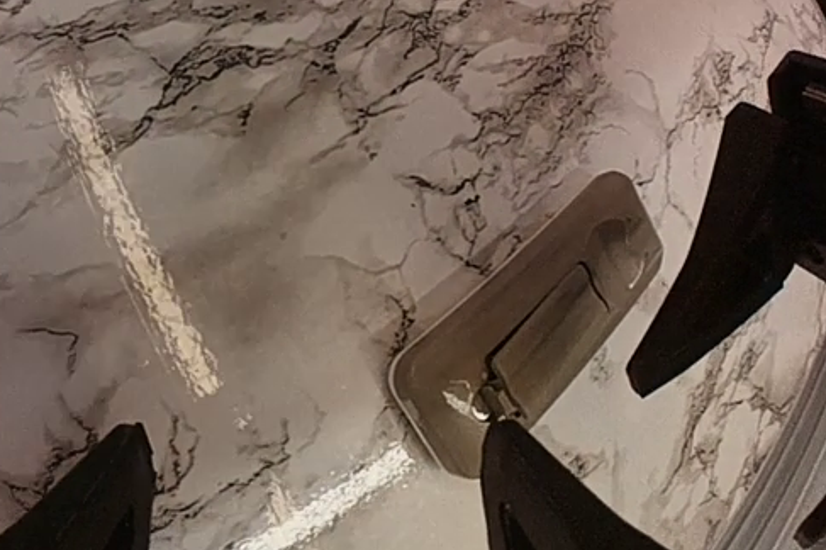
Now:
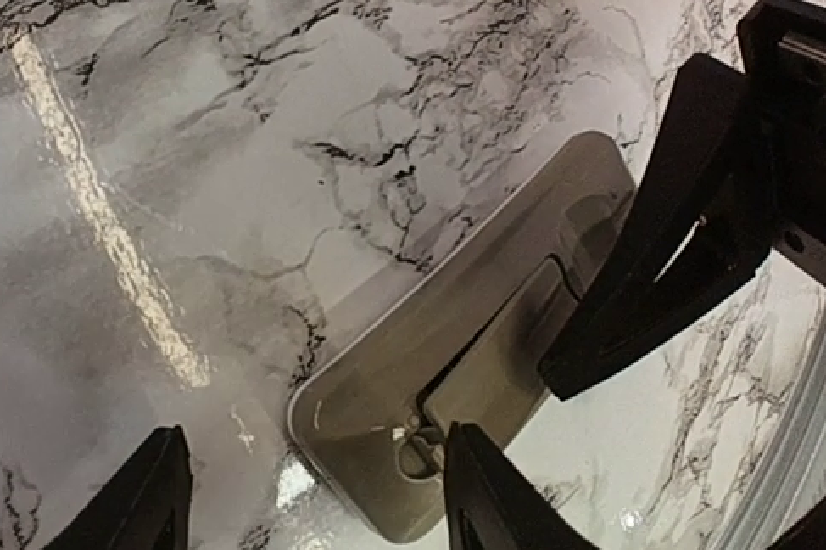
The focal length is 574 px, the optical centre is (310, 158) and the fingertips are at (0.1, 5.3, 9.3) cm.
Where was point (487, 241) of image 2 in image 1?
[533, 253]
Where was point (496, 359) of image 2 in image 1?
[539, 334]
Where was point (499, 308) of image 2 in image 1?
[541, 300]
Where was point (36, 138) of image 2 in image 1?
[208, 164]
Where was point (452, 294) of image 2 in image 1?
[506, 290]
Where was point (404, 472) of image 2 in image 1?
[474, 416]
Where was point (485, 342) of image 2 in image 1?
[531, 324]
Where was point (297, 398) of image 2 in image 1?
[395, 364]
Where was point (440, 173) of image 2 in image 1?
[497, 202]
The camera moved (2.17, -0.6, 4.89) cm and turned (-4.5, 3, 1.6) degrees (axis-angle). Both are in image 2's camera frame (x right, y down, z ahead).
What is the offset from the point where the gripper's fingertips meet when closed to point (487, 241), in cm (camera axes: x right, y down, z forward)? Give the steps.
In image 1: (533, 253)
Lens distortion: too large to triangulate
Depth by eye ≈ 13.9 cm
Right of the camera ≈ 4.5 cm
Down from the camera ≈ 2.1 cm
Offset = (right, down, depth) - fingertips = (4.5, 2.1, 13.9) - (0.1, 5.3, 9.3) = (4.4, -3.2, 4.6) cm
Between the fingers? no
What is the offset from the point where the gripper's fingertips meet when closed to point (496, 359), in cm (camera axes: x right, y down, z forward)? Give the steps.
In image 1: (539, 334)
Lens distortion: large, but it has little effect on this depth
With the camera's turn undone = (539, 334) rotated by (4.5, -3, -1.6) degrees = (505, 277)
Disparity in y = 277 - 359 = -82 px
Pixels from centre = 277 - 158 = 119 px
Depth = (focal length * move down - pixels from centre * move ahead) / disparity = (574 * (-0.6) - 119 * 4.89) / (-82) = (-344.4 - 581.91) / (-82) = -926.31 / (-82) = 11.3 cm
Right of the camera ≈ 4.0 cm
Down from the camera ≈ 4.3 cm
Offset = (right, down, depth) - fingertips = (4.0, 4.3, 11.3) - (0.1, 5.3, 9.3) = (3.9, -1.0, 2.0) cm
Between the fingers? no
